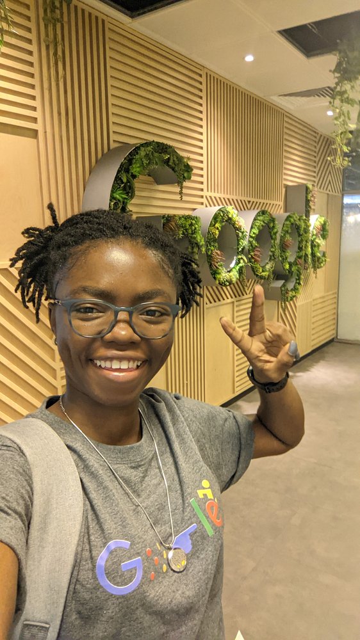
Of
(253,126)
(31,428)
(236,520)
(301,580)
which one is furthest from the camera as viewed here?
(253,126)

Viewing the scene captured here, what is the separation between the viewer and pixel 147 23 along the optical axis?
3148mm

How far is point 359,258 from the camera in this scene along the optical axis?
7.80 metres

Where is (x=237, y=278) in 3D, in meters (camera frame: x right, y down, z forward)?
(0.53, -0.38, 4.11)

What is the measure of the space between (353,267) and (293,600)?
21.3 ft

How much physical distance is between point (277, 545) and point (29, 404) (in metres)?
1.76

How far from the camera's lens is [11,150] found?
8.28 feet

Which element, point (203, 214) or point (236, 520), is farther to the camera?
point (203, 214)

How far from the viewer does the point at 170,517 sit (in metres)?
0.97

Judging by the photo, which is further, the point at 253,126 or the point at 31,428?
the point at 253,126

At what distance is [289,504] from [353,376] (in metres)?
3.29

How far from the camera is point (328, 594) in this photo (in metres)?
2.38

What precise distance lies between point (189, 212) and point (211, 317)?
1.08 metres

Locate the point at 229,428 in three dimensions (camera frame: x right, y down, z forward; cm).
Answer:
(15, 32, 132)

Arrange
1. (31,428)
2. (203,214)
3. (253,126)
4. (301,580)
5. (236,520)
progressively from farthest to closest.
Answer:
1. (253,126)
2. (203,214)
3. (236,520)
4. (301,580)
5. (31,428)

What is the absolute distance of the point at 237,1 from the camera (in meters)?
2.86

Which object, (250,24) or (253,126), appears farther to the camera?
(253,126)

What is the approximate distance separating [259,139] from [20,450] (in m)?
4.93

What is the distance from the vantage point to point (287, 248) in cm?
515

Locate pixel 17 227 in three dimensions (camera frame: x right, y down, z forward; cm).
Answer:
(-94, -54, 259)

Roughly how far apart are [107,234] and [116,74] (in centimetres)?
259

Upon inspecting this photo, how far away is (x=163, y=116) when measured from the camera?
11.8ft

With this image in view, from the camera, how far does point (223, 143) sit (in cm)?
441
